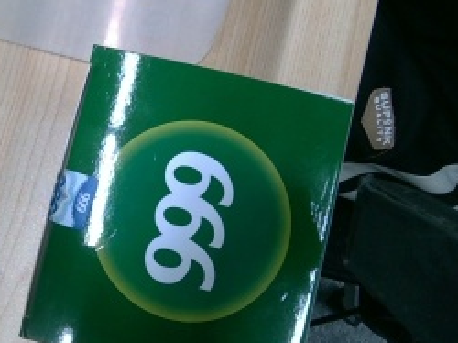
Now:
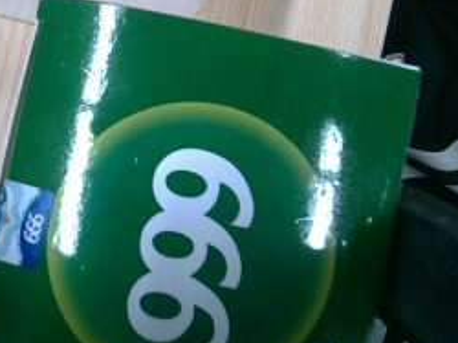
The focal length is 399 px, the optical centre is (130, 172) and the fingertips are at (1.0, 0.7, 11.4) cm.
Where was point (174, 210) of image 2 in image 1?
[179, 193]
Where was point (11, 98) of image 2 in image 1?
[57, 116]
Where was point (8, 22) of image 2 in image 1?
[55, 58]
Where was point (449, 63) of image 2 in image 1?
[433, 98]
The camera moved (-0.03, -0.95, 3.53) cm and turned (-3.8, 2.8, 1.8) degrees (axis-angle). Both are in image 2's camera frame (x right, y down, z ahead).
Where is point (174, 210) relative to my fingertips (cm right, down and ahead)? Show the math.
In image 1: (179, 193)
Lens distortion: small
Corrected for the turn = (179, 193) rotated by (3.8, -2.8, -1.8) degrees = (159, 165)
Shift in y = 165 - 210 = -45 px
Pixels from centre = 165 - 172 = -7 px
Depth = (focal length * move down - pixels from centre * move ahead) / shift = (399 * (-0.95) - (-7) * 3.53) / (-45) = (-379.05 - (-24.71)) / (-45) = -354.34 / (-45) = 7.9 cm
Right of the camera = (x - centre x) * depth / focal length = (174 - 130) * 7.9 / 399 = 0.9 cm
Down from the camera = (y - centre y) * depth / focal length = (210 - 172) * 7.9 / 399 = 0.8 cm
From the fingertips = (right, down, depth) - fingertips = (0.9, 0.8, 7.9) - (1.0, 0.7, 11.4) = (-0.1, 0.1, -3.5) cm
Between the fingers? maybe
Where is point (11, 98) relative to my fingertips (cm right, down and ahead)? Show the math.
In image 1: (57, 116)
Lens distortion: small
Corrected for the turn = (57, 116) rotated by (3.8, -2.8, -1.8) degrees = (33, 91)
Shift in x = 33 - 11 = 22 px
Pixels from centre = 33 - 130 = -97 px
Depth = (focal length * move right - pixels from centre * move ahead) / shift = (399 * (-0.03) - (-97) * 3.53) / 22 = (-11.97 - (-342.41)) / 22 = 330.44 / 22 = 15.0 cm
Right of the camera = (x - centre x) * depth / focal length = (11 - 130) * 15.0 / 399 = -4.5 cm
Down from the camera = (y - centre y) * depth / focal length = (98 - 172) * 15.0 / 399 = -2.8 cm
From the fingertips = (right, down, depth) - fingertips = (-4.5, -2.8, 15.0) - (1.0, 0.7, 11.4) = (-5.5, -3.5, 3.6) cm
Between the fingers? no
